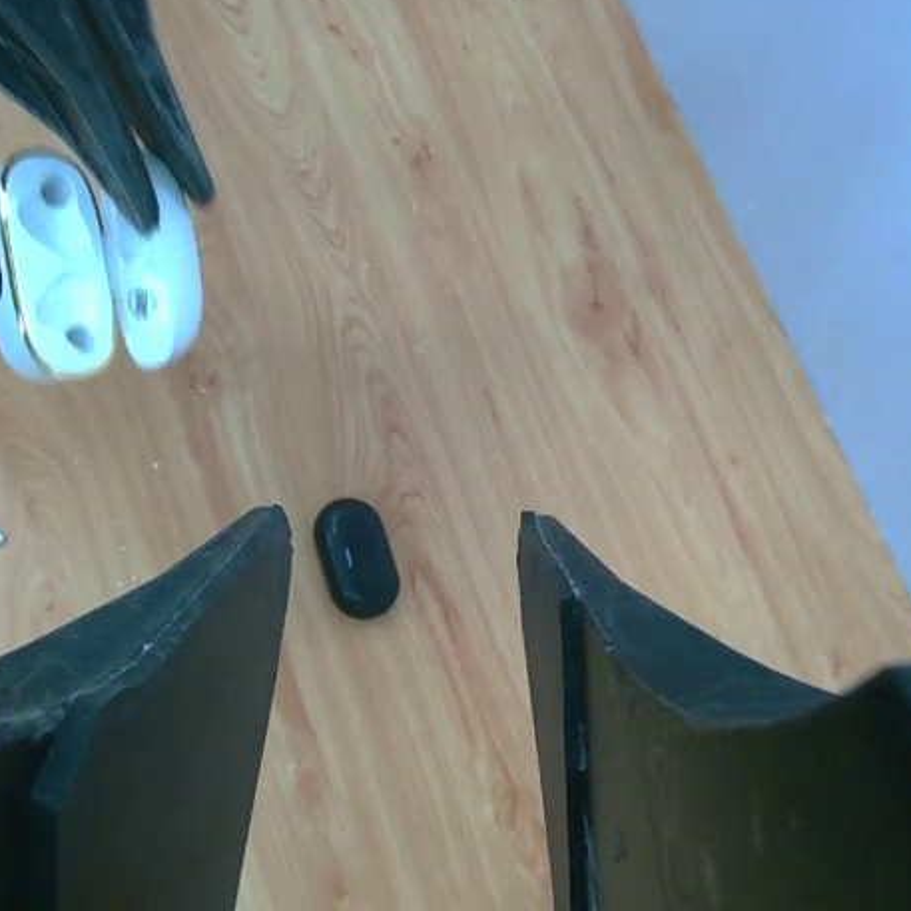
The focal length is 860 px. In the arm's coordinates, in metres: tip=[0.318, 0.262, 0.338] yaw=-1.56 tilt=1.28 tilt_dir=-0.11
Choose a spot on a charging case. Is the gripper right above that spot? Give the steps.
Charging case: at (88, 282)
Spot straight below the gripper: (209, 687)
Offset right in the image ~ -0.061 m
Offset up in the image ~ 0.069 m
Image right, in the arm's axes = (cos(yaw), sin(yaw)) = (cos(-1.56), sin(-1.56)) = (0.011, -1.000)
Image up, in the arm's axes = (-sin(yaw), cos(yaw)) = (1.000, 0.011)
Move = offset right * image right + offset up * image up = -0.061 * (0.011, -1.000) + 0.069 * (1.000, 0.011) = (0.068, 0.062) m
Target = tip + move = (0.318, 0.262) + (0.068, 0.062) = (0.386, 0.324) m
Length of the move = sqrt(0.068**2 + 0.062**2) = 0.092 m
Lined up (within 0.02 m)? 0.092 >= 0.02, so no
